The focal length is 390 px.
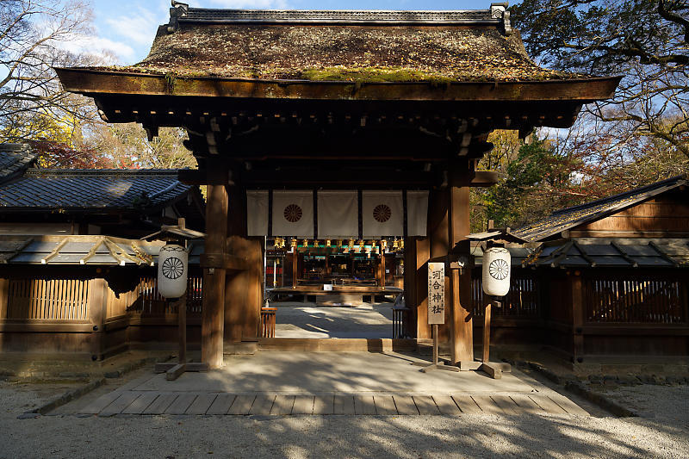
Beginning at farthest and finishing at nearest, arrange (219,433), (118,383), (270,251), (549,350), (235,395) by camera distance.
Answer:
(270,251)
(549,350)
(118,383)
(235,395)
(219,433)

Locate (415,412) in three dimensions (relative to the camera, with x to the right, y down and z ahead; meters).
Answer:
(0.87, 2.24, 4.78)

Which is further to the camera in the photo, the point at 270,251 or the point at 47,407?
the point at 270,251

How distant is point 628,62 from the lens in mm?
12453

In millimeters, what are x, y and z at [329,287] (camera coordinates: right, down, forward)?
(-908, 3475, 23500)

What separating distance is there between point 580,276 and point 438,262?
2.44 metres

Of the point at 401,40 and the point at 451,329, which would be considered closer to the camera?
the point at 451,329

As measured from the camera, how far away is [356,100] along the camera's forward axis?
563 cm

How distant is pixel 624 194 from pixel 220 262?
8642mm

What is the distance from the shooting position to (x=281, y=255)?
25.4 m

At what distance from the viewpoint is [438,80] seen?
552 centimetres

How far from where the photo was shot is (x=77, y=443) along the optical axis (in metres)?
3.94

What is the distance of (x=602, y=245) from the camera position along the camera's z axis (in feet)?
23.3

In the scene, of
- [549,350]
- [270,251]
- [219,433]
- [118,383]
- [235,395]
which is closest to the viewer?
[219,433]

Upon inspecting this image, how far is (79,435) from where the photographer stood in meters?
4.13

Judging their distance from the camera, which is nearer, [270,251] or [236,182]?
[236,182]

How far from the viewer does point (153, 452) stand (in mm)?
3730

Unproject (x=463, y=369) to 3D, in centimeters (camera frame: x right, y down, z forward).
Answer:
(194, 229, 636)

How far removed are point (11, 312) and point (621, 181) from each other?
58.3 feet

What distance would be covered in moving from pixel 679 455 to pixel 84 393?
7.20 metres

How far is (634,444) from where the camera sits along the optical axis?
3939 millimetres

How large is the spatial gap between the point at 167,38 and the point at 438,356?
27.5 feet

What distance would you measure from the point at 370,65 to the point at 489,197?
636 inches
